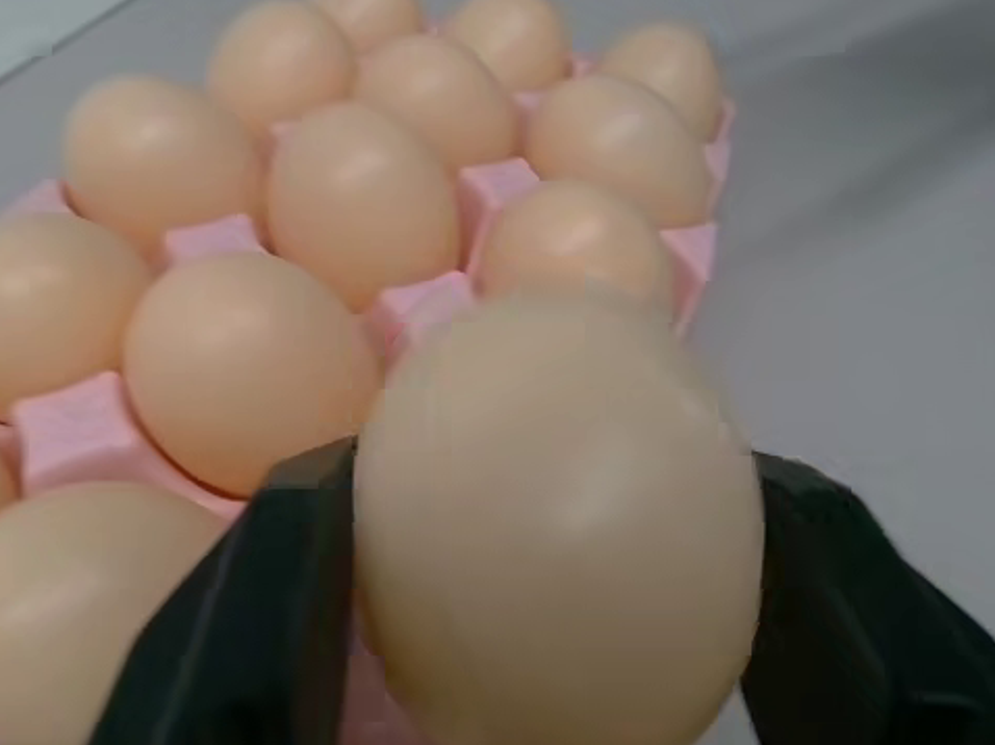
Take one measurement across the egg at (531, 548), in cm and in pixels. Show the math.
Actual size: about 3.9 cm
Endpoints: (358, 556), (763, 538)
Size in pixels = sqrt((763 - 358)^2 + (556 - 538)^2) = 405 px
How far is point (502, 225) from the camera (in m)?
0.155
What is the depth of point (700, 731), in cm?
7.8
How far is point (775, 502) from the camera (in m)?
0.084
